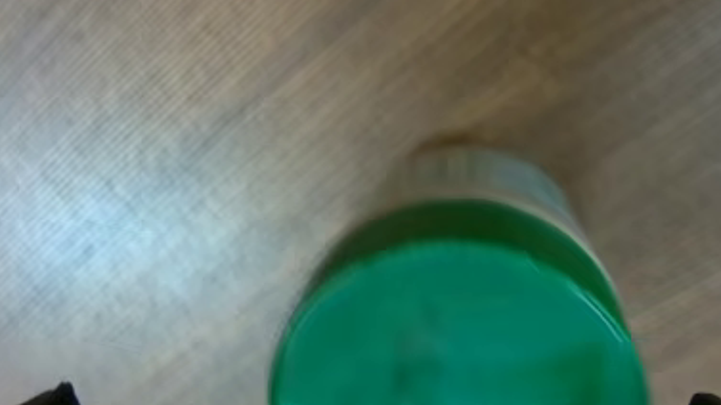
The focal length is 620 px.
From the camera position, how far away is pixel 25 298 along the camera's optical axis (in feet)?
0.715

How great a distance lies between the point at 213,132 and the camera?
18.9 centimetres

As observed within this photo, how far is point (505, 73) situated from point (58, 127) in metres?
0.139

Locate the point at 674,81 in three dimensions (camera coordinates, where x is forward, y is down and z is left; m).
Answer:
(0.161, -0.032, -0.083)

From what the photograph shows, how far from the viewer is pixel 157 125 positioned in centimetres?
19.1

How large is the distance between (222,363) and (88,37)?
11.2 cm

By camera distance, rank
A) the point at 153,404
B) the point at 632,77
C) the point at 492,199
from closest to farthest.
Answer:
the point at 492,199
the point at 632,77
the point at 153,404

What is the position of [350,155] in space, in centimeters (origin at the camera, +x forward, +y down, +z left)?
(18.3, -1.4, 0.3)

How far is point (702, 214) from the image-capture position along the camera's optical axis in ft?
0.554

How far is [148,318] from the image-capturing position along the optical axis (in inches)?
8.31

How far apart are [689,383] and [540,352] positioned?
11.2 cm

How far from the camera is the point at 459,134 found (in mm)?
175

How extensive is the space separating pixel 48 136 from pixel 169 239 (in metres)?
0.050

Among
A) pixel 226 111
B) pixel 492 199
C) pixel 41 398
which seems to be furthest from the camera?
pixel 226 111

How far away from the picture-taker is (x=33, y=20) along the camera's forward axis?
0.621 ft

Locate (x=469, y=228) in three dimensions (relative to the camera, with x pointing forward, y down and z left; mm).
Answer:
(105, 4, -18)

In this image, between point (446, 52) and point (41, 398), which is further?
point (446, 52)

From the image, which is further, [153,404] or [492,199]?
[153,404]

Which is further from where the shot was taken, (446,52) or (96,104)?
(96,104)

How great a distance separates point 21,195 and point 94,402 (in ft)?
0.255

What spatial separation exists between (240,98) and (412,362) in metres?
0.107

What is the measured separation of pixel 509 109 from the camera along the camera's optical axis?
0.560 ft

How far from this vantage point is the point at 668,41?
15.8 centimetres
